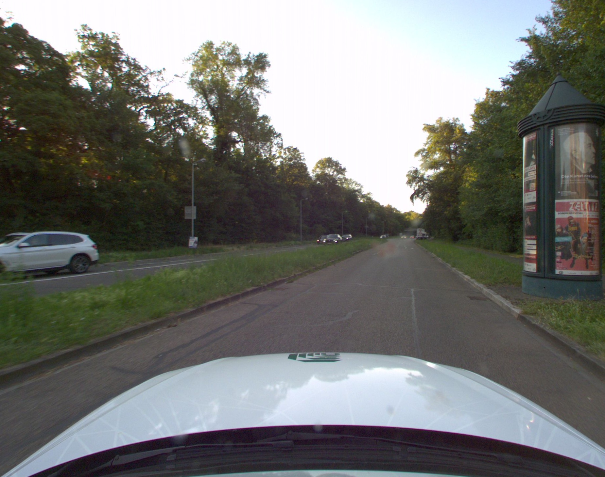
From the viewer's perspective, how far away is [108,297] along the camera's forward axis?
5.82m

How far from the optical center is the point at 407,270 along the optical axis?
1384cm

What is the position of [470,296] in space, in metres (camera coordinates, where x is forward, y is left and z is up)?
(8.22, -4.39, -1.50)

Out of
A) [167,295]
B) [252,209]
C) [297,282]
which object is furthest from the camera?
[252,209]

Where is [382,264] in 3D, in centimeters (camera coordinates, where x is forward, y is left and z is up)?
(1636, -417, -134)

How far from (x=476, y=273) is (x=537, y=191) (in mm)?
4423

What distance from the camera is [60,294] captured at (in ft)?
21.3

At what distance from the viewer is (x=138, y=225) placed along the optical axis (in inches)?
952

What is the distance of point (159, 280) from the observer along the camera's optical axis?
8074 mm

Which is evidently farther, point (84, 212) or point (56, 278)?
point (84, 212)

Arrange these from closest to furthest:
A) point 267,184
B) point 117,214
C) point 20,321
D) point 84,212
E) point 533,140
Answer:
point 20,321, point 533,140, point 84,212, point 117,214, point 267,184

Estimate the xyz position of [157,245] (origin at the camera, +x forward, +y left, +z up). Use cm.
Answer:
(2639, 1195, -57)

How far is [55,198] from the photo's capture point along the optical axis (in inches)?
808

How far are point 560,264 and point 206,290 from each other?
8170 millimetres

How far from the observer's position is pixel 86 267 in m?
13.0

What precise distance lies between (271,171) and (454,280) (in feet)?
142

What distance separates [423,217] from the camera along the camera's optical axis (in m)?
54.0

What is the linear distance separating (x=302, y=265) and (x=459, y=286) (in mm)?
6313

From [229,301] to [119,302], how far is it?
2.34 meters

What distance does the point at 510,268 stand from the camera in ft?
37.5

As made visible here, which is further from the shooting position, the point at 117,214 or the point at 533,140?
the point at 117,214

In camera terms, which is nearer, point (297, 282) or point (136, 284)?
point (136, 284)

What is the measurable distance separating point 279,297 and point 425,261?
13376mm
